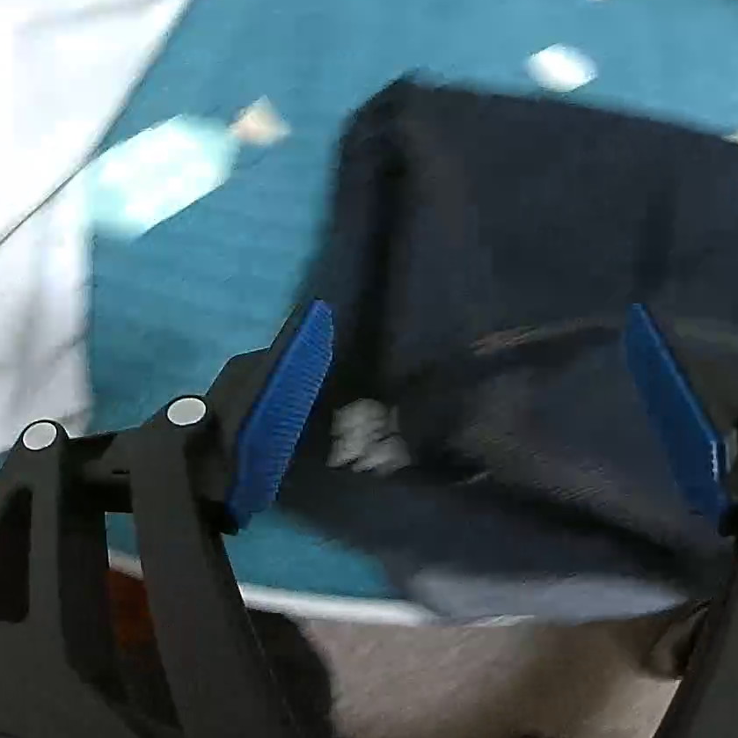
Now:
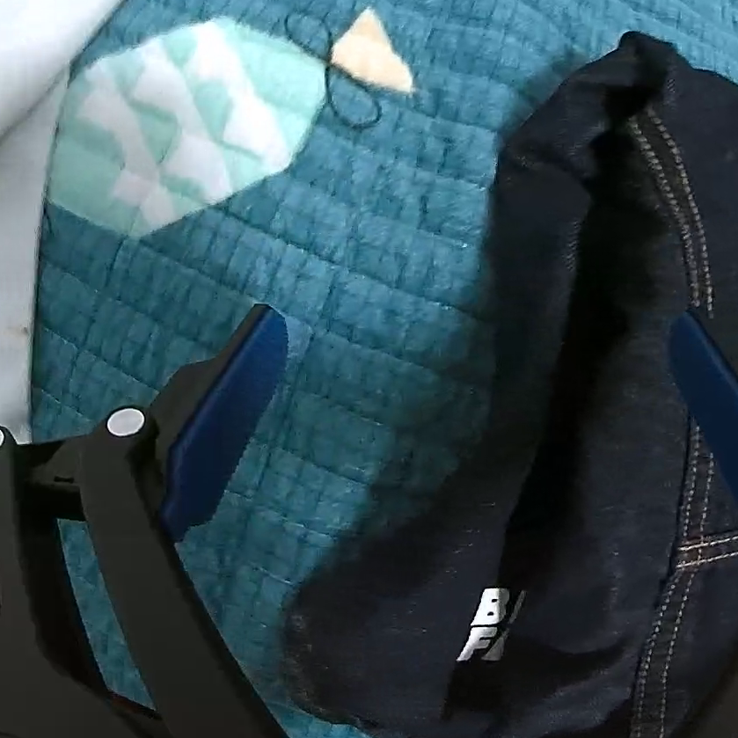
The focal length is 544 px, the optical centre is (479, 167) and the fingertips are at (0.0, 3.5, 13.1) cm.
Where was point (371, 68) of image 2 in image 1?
[262, 130]
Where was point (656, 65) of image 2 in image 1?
[403, 90]
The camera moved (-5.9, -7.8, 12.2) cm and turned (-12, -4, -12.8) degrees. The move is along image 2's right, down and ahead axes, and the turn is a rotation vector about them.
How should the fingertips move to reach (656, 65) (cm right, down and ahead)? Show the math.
Same point in image 1: (403, 90)
Lens distortion: small
Corrected for the turn = (403, 90) rotated by (12, 4, 12.8) degrees = (471, -42)
Disparity in x = 471 - 656 = -185 px
Pixels from centre = 471 - 479 = -8 px
Depth = (focal length × move right - pixels from centre × move ahead) / disparity = (544 × (-5.9) - (-8) × 12.2) / (-185) = (-3209.6 - (-97.6)) / (-185) = -3112 / (-185) = 16.8 cm
Right of the camera ≈ 5.8 cm
Down from the camera ≈ -3.3 cm
From the fingertips = (right, down, depth) - fingertips = (5.8, -3.3, 16.8) - (0.0, 3.5, 13.1) = (5.8, -6.8, 3.7) cm
Is that point where the fingertips would close? no
